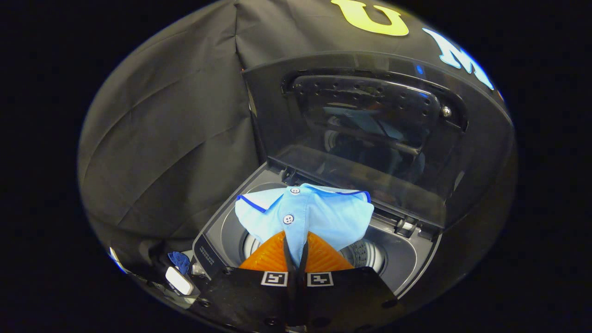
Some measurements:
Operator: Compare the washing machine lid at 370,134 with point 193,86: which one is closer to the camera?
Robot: The washing machine lid at 370,134
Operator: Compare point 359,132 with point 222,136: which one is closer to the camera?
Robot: Point 359,132
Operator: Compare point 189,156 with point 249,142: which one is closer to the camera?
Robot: Point 189,156
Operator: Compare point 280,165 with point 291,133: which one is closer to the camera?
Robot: Point 291,133
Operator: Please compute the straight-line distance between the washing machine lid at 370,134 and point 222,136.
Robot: 62 cm
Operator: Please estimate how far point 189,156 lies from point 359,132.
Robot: 63 cm
